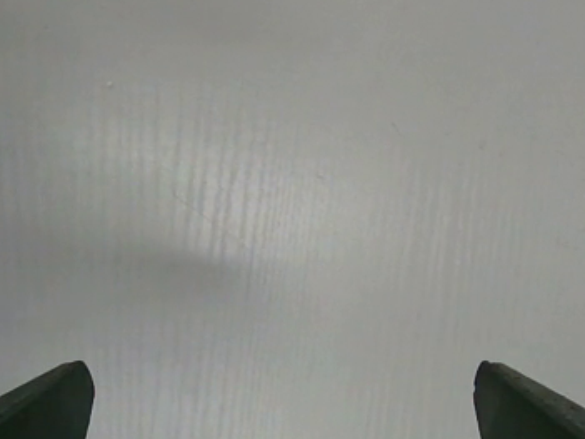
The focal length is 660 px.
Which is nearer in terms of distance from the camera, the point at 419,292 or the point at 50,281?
the point at 50,281

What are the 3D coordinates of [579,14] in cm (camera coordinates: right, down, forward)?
(11.0, -7.8, 25.7)

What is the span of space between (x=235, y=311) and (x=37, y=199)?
0.073 m

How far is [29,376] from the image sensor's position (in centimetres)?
19.5

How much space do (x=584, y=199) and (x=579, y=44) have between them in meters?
0.061

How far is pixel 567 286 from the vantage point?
271 millimetres

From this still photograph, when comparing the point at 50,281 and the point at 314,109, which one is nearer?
the point at 50,281

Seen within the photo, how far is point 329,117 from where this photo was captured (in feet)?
0.736

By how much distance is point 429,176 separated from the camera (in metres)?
0.241

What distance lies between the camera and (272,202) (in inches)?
8.65

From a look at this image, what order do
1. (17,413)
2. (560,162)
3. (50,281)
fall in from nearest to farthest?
(17,413) → (50,281) → (560,162)

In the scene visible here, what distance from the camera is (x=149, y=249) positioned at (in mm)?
206

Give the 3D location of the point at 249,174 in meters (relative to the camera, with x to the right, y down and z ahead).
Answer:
(-0.015, -0.014, 0.216)

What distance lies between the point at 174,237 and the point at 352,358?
8.1 cm

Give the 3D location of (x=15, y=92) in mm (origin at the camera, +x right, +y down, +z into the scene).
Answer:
(-80, -36, 188)

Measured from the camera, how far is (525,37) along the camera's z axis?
25.0 centimetres

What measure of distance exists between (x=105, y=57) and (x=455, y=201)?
134mm

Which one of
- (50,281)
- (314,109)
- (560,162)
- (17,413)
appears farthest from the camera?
(560,162)

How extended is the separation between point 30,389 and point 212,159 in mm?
108

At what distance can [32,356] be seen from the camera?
0.195m

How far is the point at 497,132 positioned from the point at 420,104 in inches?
1.40

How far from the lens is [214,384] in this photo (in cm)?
21.8

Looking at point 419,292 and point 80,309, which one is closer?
point 80,309
